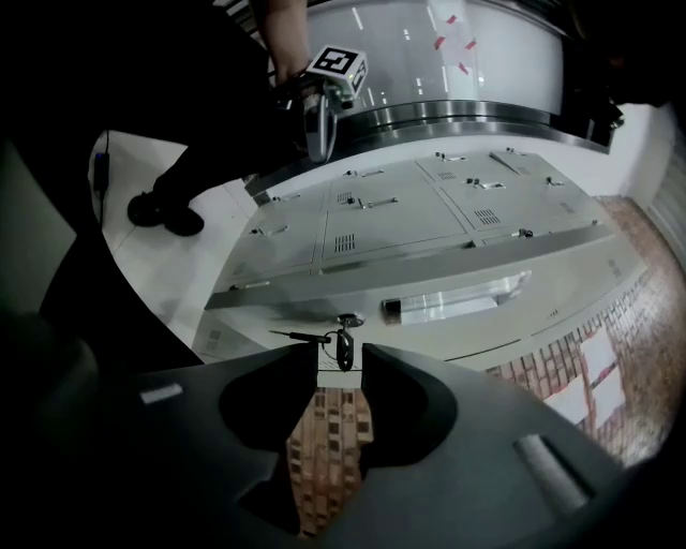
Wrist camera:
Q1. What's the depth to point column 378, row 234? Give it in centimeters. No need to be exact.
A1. Maybe 48 cm.

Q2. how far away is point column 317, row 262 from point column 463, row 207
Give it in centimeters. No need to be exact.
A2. Approximately 50 cm.

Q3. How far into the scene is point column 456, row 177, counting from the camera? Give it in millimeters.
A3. Maybe 526 mm.

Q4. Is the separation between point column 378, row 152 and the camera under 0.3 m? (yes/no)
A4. no

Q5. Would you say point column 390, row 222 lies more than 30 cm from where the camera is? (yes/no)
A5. yes

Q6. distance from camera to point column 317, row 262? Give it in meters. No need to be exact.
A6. I'd estimate 0.49 m.

